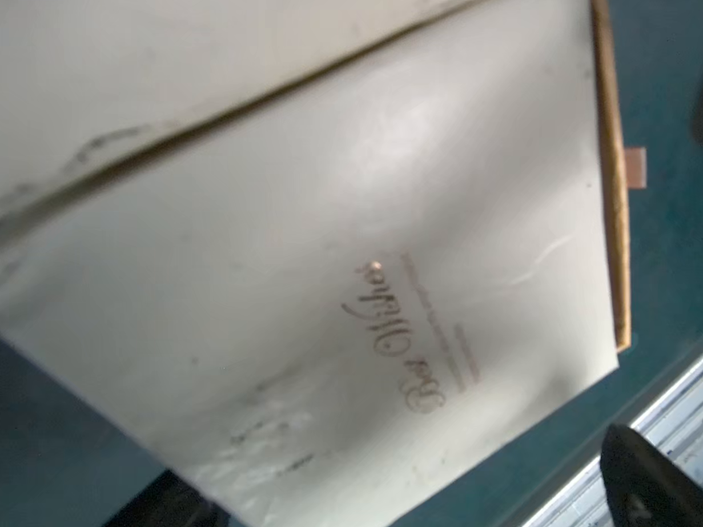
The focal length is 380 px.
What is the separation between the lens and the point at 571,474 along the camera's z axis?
0.590 ft

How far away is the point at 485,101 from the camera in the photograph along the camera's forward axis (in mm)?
54

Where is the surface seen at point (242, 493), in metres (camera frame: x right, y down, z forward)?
(-0.019, 0.039, 0.078)

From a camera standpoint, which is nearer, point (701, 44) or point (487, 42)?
point (487, 42)

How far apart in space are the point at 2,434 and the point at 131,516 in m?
0.04

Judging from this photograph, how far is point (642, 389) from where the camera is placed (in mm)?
165

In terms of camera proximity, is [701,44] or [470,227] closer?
[470,227]

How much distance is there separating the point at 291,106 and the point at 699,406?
0.855 feet

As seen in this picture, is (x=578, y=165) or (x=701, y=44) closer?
(x=578, y=165)

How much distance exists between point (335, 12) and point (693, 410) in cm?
26.1

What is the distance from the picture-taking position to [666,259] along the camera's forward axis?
4.98 inches

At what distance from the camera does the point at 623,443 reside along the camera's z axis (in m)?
0.08

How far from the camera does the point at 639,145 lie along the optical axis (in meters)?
0.10

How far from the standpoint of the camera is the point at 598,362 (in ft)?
0.28

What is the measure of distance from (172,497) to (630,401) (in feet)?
0.62

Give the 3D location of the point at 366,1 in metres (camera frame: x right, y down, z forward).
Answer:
(0.002, -0.032, 0.048)

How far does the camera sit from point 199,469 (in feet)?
0.24

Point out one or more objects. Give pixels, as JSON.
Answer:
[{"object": "closed cream box", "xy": [296, 266]}]
